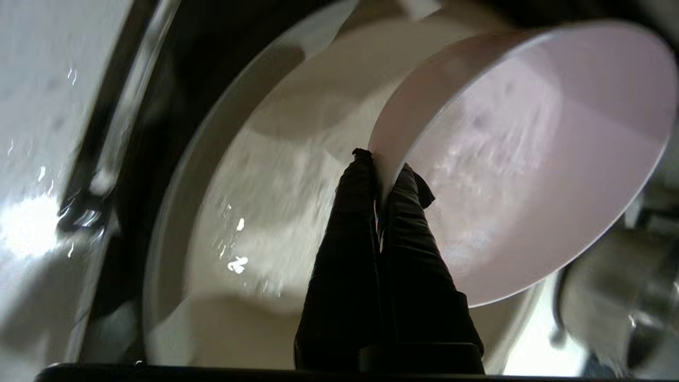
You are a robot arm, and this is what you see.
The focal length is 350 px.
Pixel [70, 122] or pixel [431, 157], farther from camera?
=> Pixel [70, 122].
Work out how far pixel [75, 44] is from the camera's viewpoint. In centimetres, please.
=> 19.9 cm.
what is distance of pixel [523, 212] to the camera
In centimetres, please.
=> 17.6 cm.
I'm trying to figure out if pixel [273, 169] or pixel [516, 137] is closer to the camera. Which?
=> Pixel [516, 137].
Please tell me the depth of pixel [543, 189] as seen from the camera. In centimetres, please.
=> 17.0 cm.
